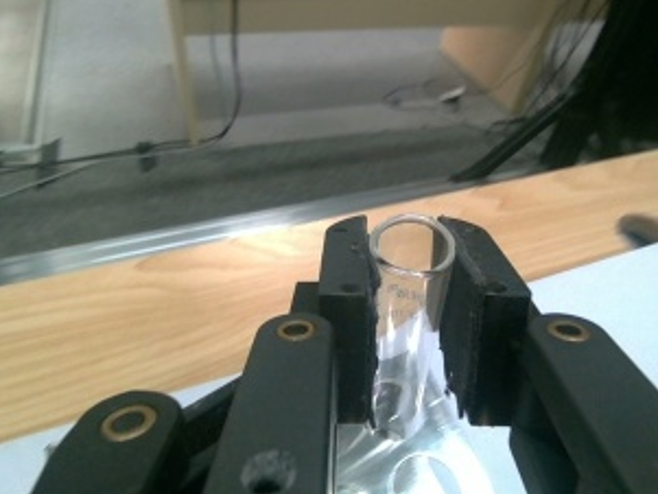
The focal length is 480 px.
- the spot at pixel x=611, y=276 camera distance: 0.273 metres
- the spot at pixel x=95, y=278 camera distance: 0.273 metres
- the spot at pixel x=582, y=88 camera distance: 1.262 metres
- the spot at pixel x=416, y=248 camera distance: 0.104 metres
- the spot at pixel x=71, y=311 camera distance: 0.257 metres
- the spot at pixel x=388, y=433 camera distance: 0.104 metres
